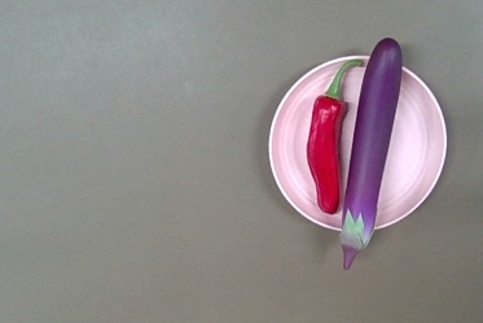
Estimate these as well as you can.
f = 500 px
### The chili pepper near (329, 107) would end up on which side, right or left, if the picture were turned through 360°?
right

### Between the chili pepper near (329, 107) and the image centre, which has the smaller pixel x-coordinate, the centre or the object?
the centre

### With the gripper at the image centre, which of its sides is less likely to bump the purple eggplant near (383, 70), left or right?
left

